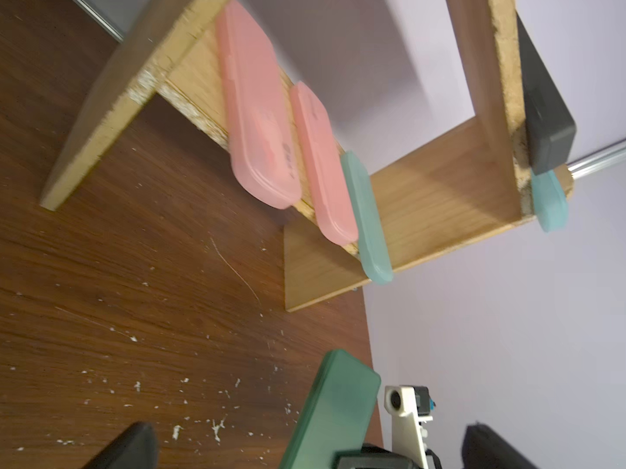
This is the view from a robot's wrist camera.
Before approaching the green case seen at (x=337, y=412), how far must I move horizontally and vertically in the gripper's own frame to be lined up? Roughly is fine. 0.02 m to the right, 0.18 m down
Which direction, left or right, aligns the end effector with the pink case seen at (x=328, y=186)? right
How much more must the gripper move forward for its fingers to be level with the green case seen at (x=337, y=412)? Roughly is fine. ~0.15 m
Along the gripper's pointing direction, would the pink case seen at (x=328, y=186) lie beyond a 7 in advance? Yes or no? yes
